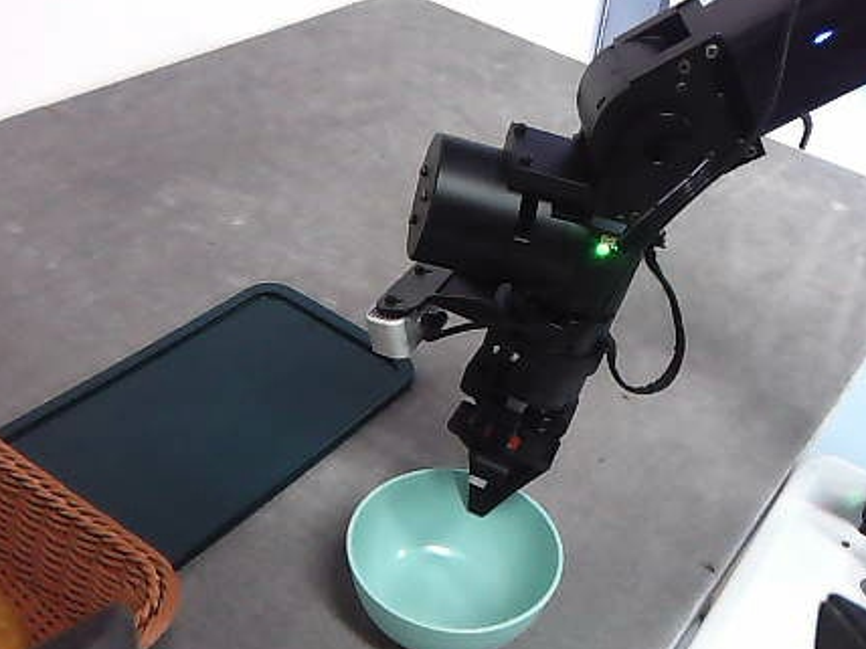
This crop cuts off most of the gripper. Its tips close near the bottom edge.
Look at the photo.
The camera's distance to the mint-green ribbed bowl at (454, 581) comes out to 54.6 centimetres.
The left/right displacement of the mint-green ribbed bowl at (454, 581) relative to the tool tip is 1.7 centimetres to the left.
